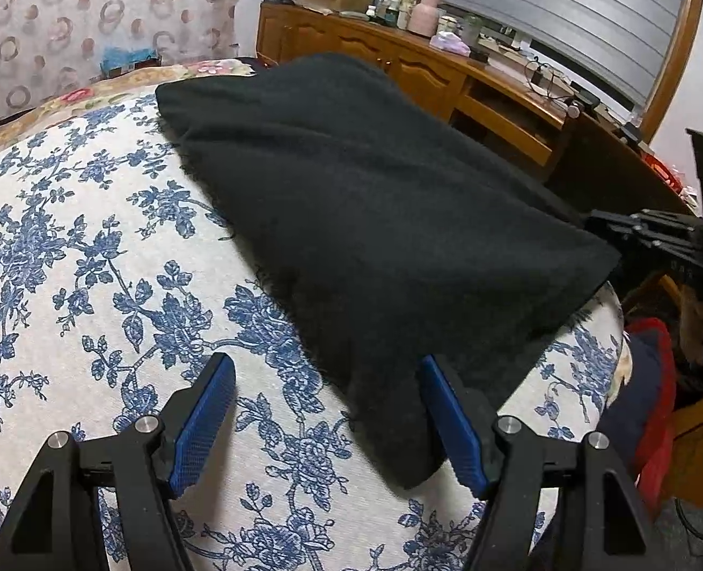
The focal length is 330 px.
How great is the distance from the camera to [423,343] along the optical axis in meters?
0.134

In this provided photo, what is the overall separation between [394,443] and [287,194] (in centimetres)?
13.0

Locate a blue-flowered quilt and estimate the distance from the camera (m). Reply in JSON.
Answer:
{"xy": [40, 265], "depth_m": 0.123}

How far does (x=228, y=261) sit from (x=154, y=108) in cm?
21.9

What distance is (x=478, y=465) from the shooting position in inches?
2.59

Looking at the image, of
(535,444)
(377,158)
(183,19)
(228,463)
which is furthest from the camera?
(183,19)

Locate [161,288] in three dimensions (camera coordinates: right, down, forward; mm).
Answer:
(-89, 2, 140)

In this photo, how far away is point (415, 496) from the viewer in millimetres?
113

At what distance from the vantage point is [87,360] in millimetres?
108

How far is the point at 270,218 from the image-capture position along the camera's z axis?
163mm

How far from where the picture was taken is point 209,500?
0.093 metres

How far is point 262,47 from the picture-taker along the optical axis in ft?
5.467

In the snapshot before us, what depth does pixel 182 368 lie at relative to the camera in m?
0.121

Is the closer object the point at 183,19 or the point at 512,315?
the point at 512,315

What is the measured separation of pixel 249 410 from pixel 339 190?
120 millimetres

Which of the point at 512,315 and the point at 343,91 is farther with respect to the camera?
the point at 343,91

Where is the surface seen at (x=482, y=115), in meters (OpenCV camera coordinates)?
(0.486, -0.609, 1.029)

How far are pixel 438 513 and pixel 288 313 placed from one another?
0.111m
